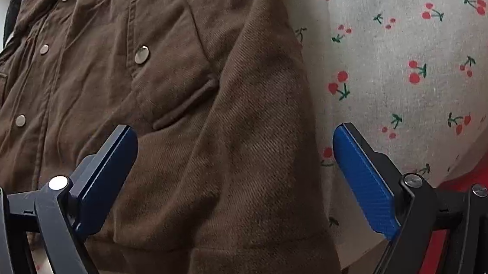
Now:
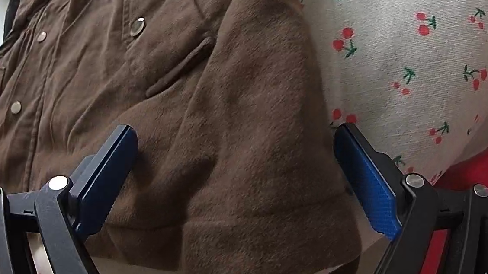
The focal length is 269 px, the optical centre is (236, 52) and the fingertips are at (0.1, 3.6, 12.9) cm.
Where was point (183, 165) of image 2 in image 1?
[190, 200]
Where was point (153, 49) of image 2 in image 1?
[159, 84]
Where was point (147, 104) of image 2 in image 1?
[155, 138]
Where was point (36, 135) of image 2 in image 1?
[41, 150]
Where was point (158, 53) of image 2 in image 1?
[165, 89]
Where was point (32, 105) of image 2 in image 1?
[36, 119]
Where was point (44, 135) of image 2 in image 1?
[50, 152]
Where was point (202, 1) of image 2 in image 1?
[206, 37]
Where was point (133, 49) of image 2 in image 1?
[139, 80]
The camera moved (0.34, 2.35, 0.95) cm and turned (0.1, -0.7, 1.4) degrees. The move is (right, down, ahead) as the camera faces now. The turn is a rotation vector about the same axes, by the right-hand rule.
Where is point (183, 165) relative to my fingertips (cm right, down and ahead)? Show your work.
In image 1: (190, 200)
Lens distortion: too large to triangulate
Depth ~ 9.9 cm
Right of the camera ~ -2.1 cm
Down from the camera ~ 4.5 cm
From the fingertips = (right, down, depth) - fingertips = (-2.1, 4.5, 9.9) - (0.1, 3.6, 12.9) = (-2.2, 0.9, -3.0) cm
Between the fingers? maybe
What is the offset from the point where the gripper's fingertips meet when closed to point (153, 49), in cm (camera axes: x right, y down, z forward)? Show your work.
In image 1: (159, 84)
Lens distortion: small
Corrected for the turn = (159, 84) rotated by (-0.1, 0.7, -1.4) degrees = (163, 86)
Disparity in y = 86 - 49 = 37 px
Pixels from centre = 86 - 52 = 34 px
Depth = (focal length * move down - pixels from centre * move ahead) / disparity = (269 * 2.35 - 34 * 0.95) / 37 = (632.15 - 32.3) / 37 = 599.85 / 37 = 16.2 cm
Right of the camera ~ -5.2 cm
Down from the camera ~ -0.2 cm
From the fingertips = (right, down, depth) - fingertips = (-5.2, -0.2, 16.2) - (0.1, 3.6, 12.9) = (-5.3, -3.8, 3.3) cm
Between the fingers? no
